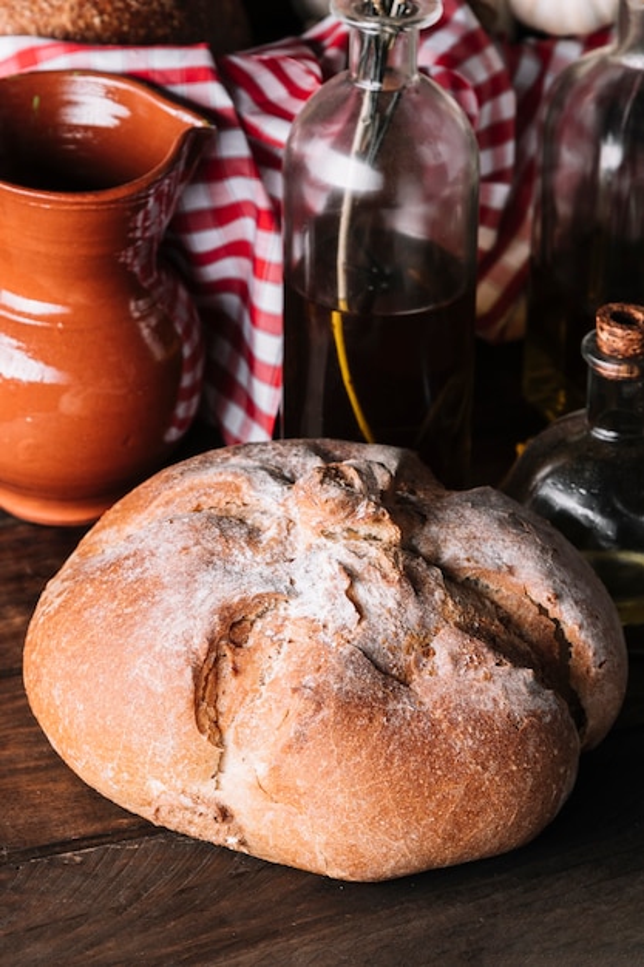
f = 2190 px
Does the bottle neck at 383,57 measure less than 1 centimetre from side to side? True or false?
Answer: False.
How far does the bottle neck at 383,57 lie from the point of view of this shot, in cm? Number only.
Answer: 102.8
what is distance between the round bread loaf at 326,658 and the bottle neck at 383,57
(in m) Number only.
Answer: 0.303
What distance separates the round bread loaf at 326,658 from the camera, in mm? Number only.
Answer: 896
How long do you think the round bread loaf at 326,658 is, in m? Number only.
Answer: 0.248
